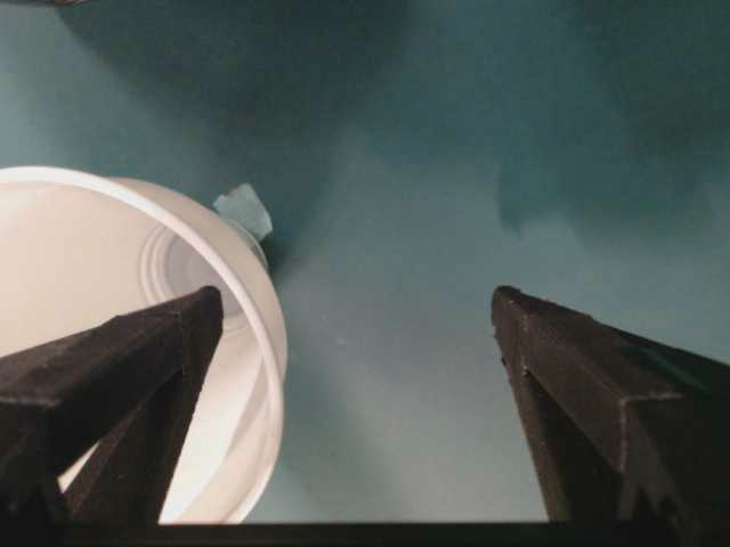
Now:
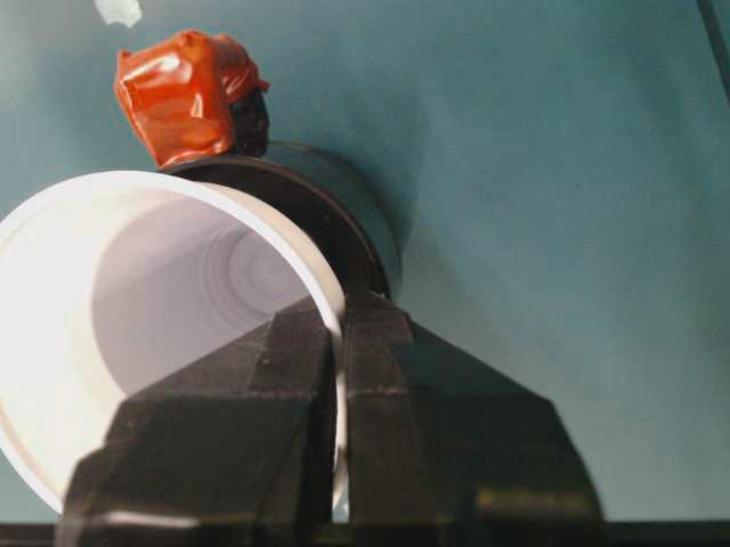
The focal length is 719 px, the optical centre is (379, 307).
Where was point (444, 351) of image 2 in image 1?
on the gripper
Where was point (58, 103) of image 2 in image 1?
out of view
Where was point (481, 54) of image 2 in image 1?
out of view
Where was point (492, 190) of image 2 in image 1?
out of view
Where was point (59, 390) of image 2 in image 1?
out of view
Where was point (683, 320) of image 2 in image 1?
out of view
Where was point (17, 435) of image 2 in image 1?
out of view
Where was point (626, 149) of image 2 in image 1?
out of view
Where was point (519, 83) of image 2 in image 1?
out of view
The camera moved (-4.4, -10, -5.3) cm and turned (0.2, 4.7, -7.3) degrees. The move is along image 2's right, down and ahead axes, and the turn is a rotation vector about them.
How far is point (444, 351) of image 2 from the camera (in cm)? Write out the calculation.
Match in image 1: it moves with the camera, so can't triangulate
Depth by eye ≈ 8.9 cm
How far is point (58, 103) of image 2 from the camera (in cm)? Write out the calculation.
Match in image 1: out of view, so can't triangulate
Depth by eye ≈ 21.5 cm
